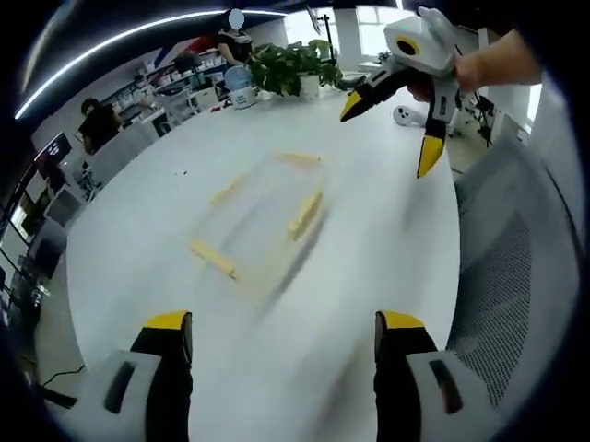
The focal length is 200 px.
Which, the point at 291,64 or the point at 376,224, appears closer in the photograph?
the point at 376,224

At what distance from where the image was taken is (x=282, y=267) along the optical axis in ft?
0.771

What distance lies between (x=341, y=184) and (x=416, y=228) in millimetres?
143

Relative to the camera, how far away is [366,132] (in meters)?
0.440

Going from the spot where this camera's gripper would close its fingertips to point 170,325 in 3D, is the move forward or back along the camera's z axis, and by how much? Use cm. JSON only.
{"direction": "back", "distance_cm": 4.7}

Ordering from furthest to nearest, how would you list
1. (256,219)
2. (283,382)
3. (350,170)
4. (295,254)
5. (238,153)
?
(238,153) > (350,170) > (256,219) > (295,254) > (283,382)

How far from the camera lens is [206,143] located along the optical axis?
0.549 meters

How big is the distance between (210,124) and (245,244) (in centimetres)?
66.6

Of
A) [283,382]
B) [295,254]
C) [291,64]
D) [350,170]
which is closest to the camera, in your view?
[283,382]

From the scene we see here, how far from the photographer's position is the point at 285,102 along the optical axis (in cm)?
70.9

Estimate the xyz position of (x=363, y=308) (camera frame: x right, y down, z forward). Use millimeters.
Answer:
(78, 92, 186)

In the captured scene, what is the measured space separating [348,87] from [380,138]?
591mm

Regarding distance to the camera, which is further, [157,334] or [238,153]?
[238,153]

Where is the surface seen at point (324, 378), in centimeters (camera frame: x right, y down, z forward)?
(3.3, 15.1, 14.5)

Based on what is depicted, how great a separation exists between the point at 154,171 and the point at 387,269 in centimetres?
67.5

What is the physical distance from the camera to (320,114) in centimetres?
55.4

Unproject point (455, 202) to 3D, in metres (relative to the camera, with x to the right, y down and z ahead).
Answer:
(0.295, -0.038, 0.256)

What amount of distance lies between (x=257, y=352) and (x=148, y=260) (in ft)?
0.811

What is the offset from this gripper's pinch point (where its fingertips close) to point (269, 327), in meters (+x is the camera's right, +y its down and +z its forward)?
(-0.020, 0.061, 0.064)

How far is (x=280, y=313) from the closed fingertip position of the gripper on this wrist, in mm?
88

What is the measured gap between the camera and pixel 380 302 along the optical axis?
186 millimetres

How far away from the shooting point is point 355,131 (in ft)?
1.466

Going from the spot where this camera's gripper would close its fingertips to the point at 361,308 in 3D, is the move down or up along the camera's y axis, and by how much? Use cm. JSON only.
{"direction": "down", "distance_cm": 4.0}

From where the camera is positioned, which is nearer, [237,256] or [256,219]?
[237,256]

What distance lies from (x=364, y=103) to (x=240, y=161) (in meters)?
0.296

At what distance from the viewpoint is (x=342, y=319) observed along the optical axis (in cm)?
18.2

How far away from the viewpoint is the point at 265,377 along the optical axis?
0.499ft
